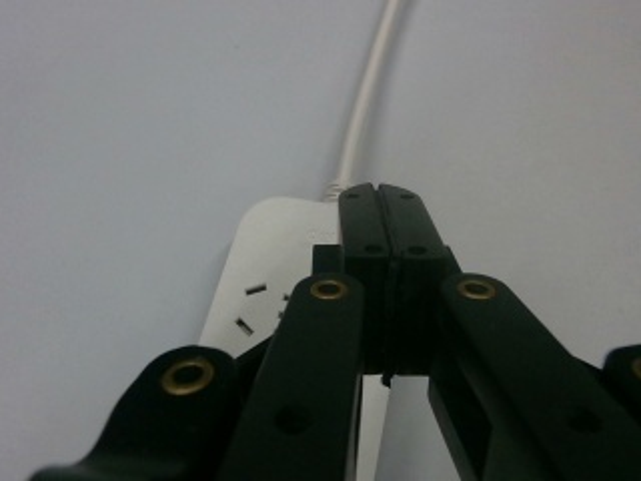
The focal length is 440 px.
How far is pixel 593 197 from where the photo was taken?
7.76 inches

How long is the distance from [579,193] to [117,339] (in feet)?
0.722

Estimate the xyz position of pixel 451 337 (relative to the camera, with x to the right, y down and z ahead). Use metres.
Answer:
(0.022, 0.016, 0.072)

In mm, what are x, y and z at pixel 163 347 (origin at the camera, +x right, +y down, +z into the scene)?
(-66, 45, 188)

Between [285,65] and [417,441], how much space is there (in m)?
0.202

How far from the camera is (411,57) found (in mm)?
241

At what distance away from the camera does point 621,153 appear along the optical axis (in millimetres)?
205

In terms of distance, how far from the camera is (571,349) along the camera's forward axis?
17.1 centimetres

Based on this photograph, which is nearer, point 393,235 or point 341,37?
point 393,235

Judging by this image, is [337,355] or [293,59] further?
[293,59]

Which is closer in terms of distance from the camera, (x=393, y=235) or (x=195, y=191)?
(x=393, y=235)

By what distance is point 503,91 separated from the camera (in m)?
0.226

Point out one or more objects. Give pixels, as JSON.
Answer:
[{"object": "cord", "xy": [367, 103]}]

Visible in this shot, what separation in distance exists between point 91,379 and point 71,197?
0.302 ft

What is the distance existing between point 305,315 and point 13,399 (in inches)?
6.91

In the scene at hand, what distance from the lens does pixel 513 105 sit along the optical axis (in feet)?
0.729

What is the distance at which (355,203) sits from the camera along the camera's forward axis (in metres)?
0.109

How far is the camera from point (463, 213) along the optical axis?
0.200 meters
